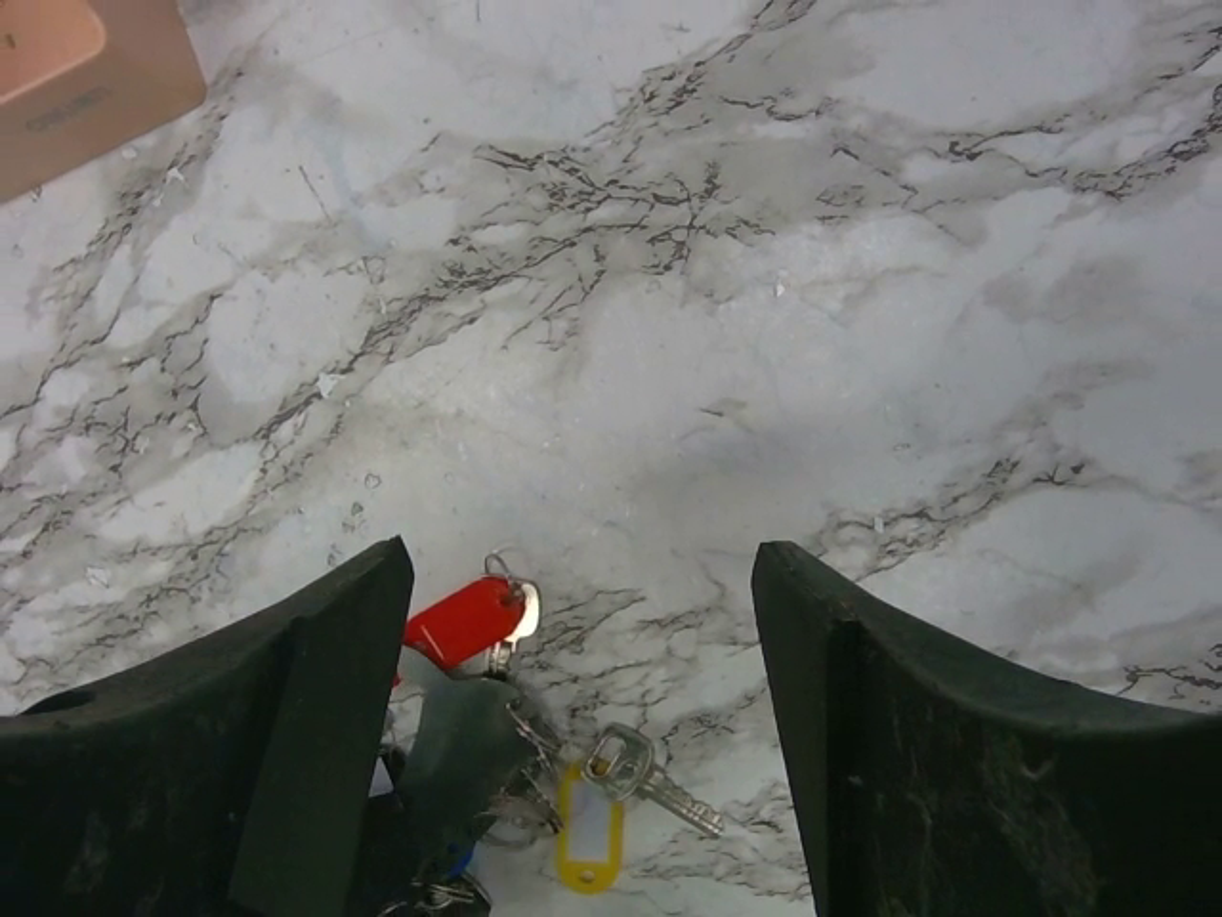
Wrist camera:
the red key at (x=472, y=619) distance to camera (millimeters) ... 255
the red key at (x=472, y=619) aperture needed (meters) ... 0.021
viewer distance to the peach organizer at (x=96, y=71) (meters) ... 0.223
